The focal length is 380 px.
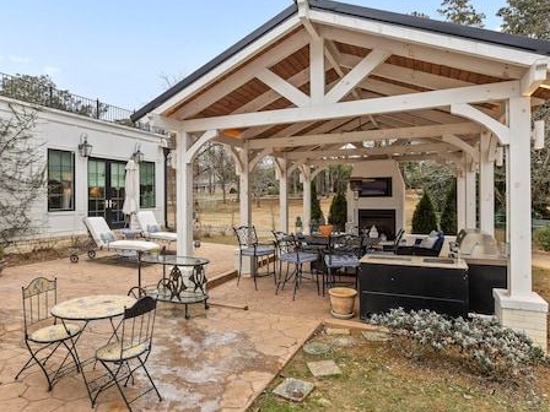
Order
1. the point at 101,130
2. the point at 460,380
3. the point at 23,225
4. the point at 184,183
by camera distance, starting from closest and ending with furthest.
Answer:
1. the point at 460,380
2. the point at 184,183
3. the point at 23,225
4. the point at 101,130

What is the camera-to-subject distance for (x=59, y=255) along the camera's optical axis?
32.6ft

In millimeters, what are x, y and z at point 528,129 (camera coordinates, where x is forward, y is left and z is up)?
(3998, -2653, 814)

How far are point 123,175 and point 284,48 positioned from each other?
9.24 metres

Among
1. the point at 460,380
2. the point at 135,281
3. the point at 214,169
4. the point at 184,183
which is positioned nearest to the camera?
the point at 460,380

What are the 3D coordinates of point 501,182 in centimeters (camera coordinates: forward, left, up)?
(1595, -941, 104)

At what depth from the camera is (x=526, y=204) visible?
401 centimetres

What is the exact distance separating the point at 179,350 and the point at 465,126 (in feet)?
18.5

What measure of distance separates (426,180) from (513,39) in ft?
56.4

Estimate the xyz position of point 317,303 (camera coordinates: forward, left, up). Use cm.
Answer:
(586, -64, -148)

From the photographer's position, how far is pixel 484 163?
6.79m

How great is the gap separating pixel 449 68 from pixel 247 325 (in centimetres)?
413

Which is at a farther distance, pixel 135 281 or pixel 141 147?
pixel 141 147

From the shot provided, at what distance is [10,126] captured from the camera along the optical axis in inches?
363

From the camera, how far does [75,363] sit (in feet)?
12.0

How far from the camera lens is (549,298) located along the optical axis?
6.65 m

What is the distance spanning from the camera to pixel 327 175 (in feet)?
107

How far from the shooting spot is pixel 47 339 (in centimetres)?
320

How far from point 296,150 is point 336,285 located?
4.27 metres

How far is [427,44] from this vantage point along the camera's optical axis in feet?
13.2

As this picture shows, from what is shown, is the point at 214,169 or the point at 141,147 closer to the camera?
the point at 141,147

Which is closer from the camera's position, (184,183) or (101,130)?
(184,183)

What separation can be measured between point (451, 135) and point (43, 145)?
992 centimetres
